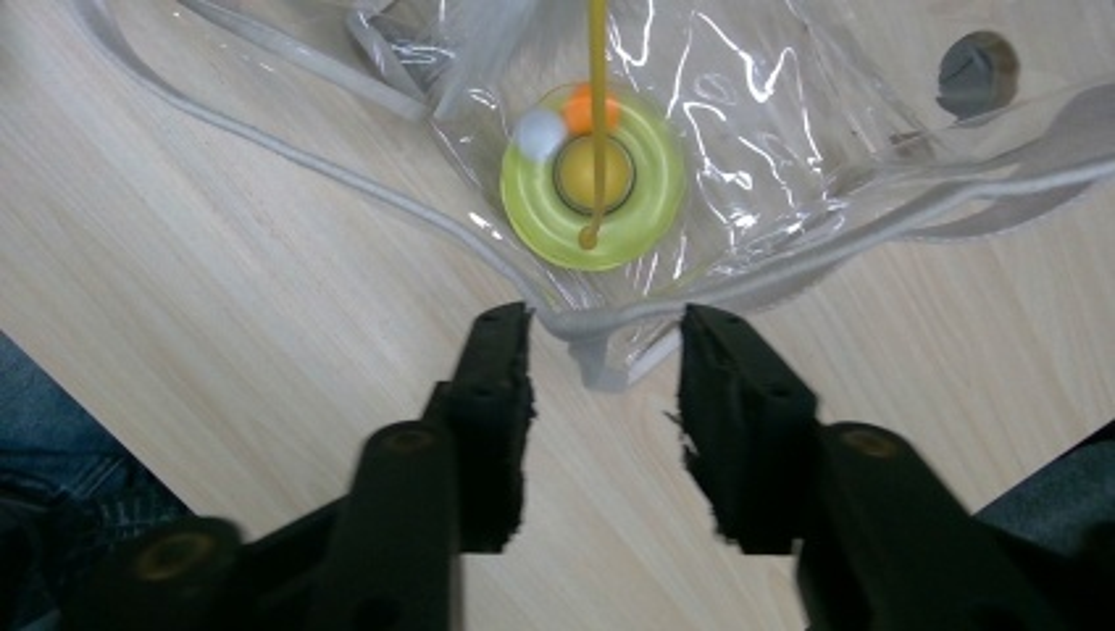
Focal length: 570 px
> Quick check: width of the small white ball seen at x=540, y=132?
roughly 2.3 centimeters
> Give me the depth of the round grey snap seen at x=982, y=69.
roughly 32.0 centimeters
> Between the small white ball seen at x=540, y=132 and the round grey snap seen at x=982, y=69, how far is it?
roughly 25.9 centimeters
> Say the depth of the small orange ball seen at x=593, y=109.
roughly 26.3 centimeters
